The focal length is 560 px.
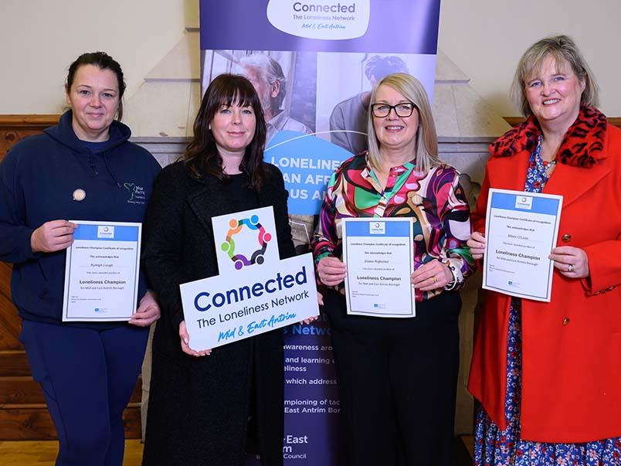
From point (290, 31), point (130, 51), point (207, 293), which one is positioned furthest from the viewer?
point (130, 51)

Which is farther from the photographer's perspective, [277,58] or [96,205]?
[277,58]

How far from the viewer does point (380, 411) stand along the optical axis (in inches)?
78.1

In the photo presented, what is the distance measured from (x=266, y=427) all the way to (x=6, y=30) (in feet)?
7.96

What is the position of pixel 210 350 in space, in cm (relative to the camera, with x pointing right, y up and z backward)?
(-31, -37, -178)

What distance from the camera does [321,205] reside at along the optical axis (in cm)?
232

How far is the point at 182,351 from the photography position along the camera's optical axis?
183 cm

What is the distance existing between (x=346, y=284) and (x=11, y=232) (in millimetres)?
1077

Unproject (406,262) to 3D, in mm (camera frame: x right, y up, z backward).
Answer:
(315, -96, -1830)

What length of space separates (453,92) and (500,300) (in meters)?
1.26

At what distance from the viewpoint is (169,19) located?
115 inches

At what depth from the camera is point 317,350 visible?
8.30 ft

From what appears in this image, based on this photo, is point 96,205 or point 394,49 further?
point 394,49

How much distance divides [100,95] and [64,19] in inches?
55.6

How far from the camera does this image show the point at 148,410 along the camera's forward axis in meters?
1.89

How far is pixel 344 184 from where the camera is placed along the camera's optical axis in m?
2.02

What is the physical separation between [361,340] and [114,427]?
94cm

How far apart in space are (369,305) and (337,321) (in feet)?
0.51

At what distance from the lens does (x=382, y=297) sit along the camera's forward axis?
1.86m

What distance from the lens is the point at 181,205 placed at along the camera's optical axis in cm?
181

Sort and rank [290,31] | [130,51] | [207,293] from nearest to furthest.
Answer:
[207,293] < [290,31] < [130,51]

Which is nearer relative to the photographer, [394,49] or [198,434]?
[198,434]

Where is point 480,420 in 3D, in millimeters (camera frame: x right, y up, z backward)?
(631, -694, -2078)
